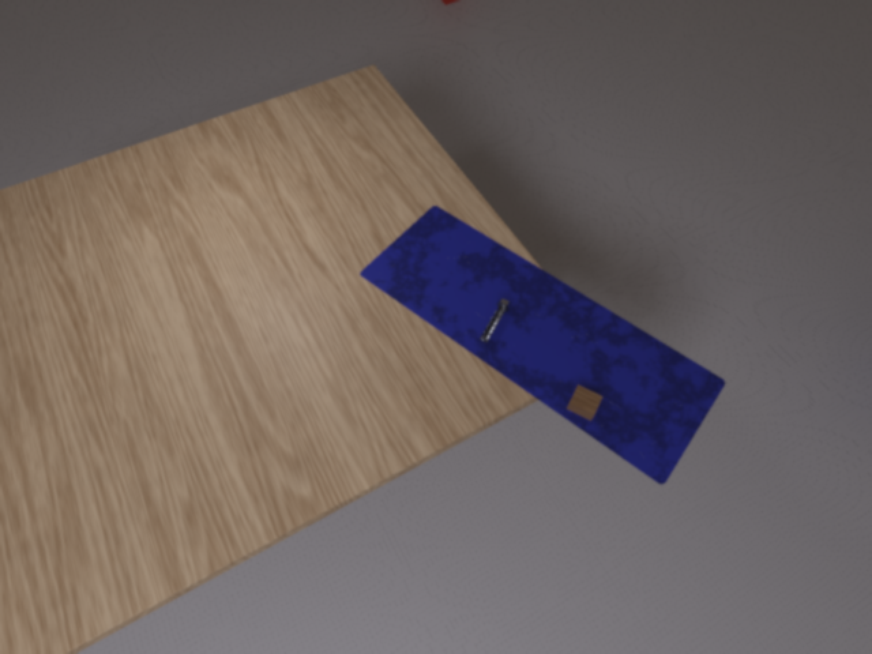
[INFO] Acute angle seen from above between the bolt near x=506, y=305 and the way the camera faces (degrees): 29
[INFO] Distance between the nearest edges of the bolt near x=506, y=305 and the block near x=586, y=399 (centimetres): 17.9
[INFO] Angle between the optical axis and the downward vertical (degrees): 31
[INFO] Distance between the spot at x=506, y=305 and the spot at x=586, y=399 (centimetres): 23.2
